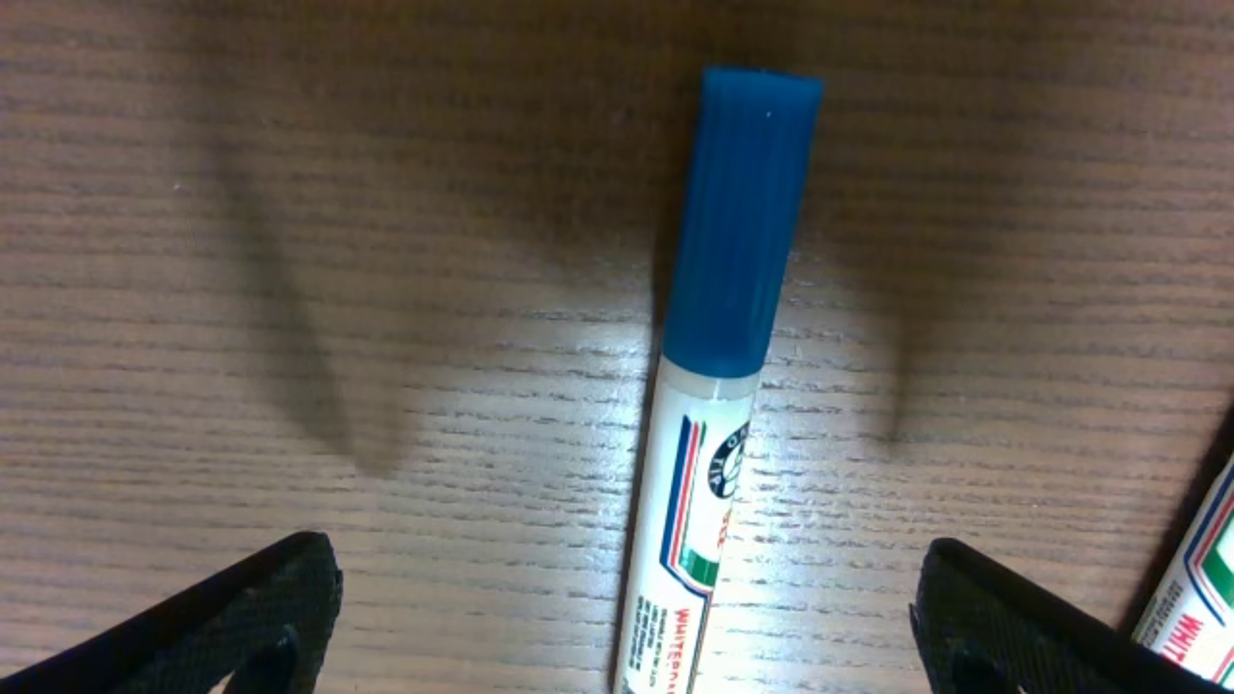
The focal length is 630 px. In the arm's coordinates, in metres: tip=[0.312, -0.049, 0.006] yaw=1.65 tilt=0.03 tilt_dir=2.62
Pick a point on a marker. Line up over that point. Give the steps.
Marker: pixel (760, 105)
Where the gripper would land: (615, 490)
Error right in the image: about 0.016 m
Error up in the image: about 0.066 m
Image right, in the arm's axes = (cos(yaw), sin(yaw)) = (cos(1.65), sin(1.65)) = (-0.079, 0.997)
Image up, in the arm's axes = (-sin(yaw), cos(yaw)) = (-0.997, -0.079)
Move = error right * image right + error up * image up = 0.016 * (-0.079, 0.997) + 0.066 * (-0.997, -0.079) = (-0.067, 0.011) m
Target = tip + move = (0.312, -0.049) + (-0.067, 0.011) = (0.245, -0.038) m
Distance to move = sqrt((-0.067)^2 + 0.011^2) = 0.068 m
Already lined up (within 0.02 m)? 0.068 >= 0.02, so no
